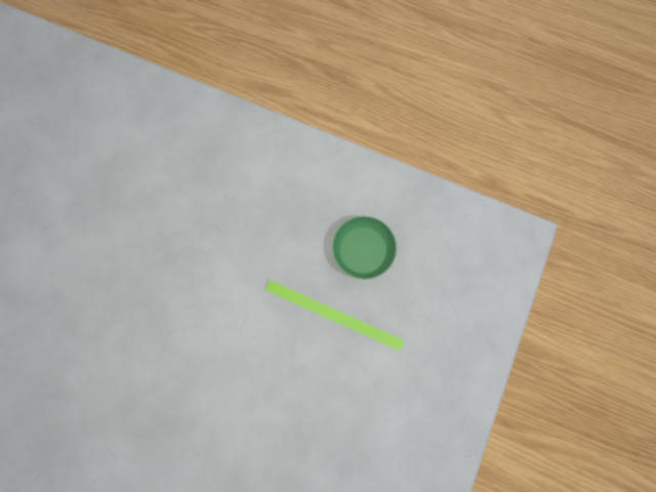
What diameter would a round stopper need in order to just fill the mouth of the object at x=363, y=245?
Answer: 0.061 m
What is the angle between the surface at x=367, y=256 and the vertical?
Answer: 90°
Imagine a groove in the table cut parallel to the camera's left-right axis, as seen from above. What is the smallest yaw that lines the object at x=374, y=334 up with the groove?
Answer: 24°
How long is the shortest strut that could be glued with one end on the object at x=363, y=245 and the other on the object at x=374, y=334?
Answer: 0.036 m
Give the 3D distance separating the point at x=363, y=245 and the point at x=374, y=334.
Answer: 0.088 m
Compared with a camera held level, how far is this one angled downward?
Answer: 79°
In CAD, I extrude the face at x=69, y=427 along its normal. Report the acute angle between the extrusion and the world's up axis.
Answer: 0°
